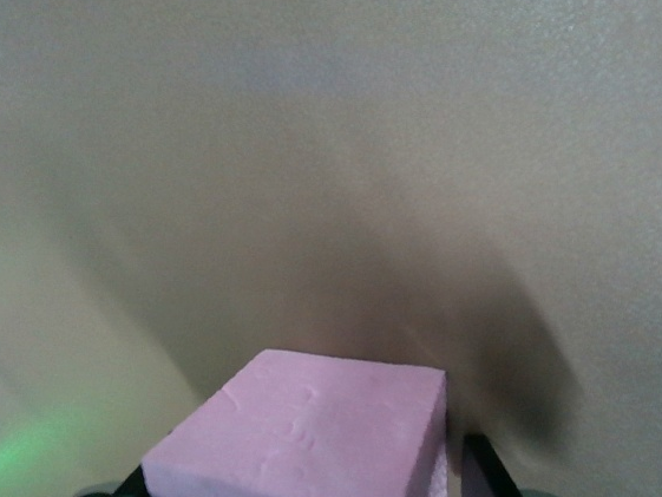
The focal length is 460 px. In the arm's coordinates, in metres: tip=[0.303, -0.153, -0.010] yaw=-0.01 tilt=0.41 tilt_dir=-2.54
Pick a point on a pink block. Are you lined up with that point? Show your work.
Pink block: at (312, 459)
Where the gripper would land: (330, 457)
Error right in the image ≈ 0.017 m, after correcting for the viewing angle (in raw pixels, the point is left of the landing spot)
Error up in the image ≈ 0.039 m
Image right, in the arm's axes = (cos(yaw), sin(yaw)) = (cos(-0.01), sin(-0.01)) = (1.000, -0.010)
Image up, in the arm's axes = (-sin(yaw), cos(yaw)) = (0.010, 1.000)
Move = error right × image right + error up × image up = 0.017 × (1.000, -0.010) + 0.039 × (0.010, 1.000) = (0.017, 0.039) m
Target = tip + move = (0.303, -0.153) + (0.017, 0.039) = (0.320, -0.114) m
Length of the move = √(0.017² + 0.039²) = 0.043 m
Lined up (within 0.02 m)? 0.043 ≥ 0.02, so no
